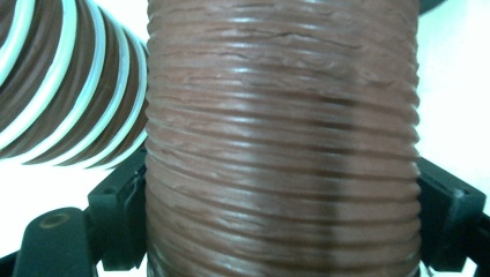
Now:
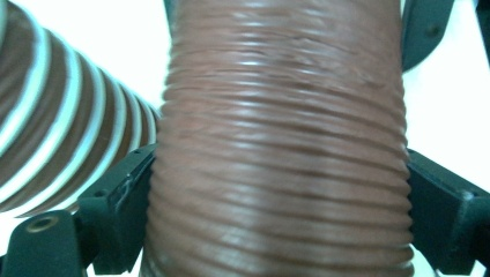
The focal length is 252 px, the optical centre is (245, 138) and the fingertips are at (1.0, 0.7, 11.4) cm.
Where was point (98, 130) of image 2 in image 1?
[101, 77]
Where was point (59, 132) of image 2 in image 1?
[58, 76]
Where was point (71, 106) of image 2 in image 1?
[67, 47]
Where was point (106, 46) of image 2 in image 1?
out of view
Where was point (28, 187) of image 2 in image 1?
[29, 134]
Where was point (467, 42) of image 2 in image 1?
out of view
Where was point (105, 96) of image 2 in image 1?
[106, 39]
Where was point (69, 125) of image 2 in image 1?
[68, 69]
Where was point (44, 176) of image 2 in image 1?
[45, 122]
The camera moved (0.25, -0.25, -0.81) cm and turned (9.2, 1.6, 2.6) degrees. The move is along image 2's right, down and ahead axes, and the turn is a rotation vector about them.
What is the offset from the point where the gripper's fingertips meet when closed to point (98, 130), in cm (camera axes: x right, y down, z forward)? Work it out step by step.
In image 1: (101, 77)
Lens distortion: small
Without the rotation = (101, 77) rotated by (-9.2, -1.6, -2.6) degrees = (93, 125)
Parallax in x = 93 - 98 = -5 px, too small to triangulate
Depth ~ 11.2 cm
Right of the camera = (x - centre x) * depth / focal length = (98 - 245) * 11.2 / 252 = -6.5 cm
Down from the camera = (y - centre y) * depth / focal length = (130 - 138) * 11.2 / 252 = -0.4 cm
Offset = (right, down, depth) - fingertips = (-6.5, -0.4, 11.2) - (1.0, 0.7, 11.4) = (-7.5, -1.1, -0.2) cm
If I closed now, would that point be between the fingertips? no
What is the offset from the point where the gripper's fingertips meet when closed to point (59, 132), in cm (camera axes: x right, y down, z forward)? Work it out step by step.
In image 1: (58, 76)
Lens distortion: small
Without the rotation = (58, 76) rotated by (-9.2, -1.6, -2.6) degrees = (50, 125)
Parallax in x = 50 - 59 = -9 px, too small to triangulate
Depth ~ 9.4 cm
Right of the camera = (x - centre x) * depth / focal length = (59 - 245) * 9.4 / 252 = -6.9 cm
Down from the camera = (y - centre y) * depth / focal length = (132 - 138) * 9.4 / 252 = -0.2 cm
Offset = (right, down, depth) - fingertips = (-6.9, -0.2, 9.4) - (1.0, 0.7, 11.4) = (-7.9, -0.9, -2.0) cm
If I closed now, would that point be between the fingertips? no
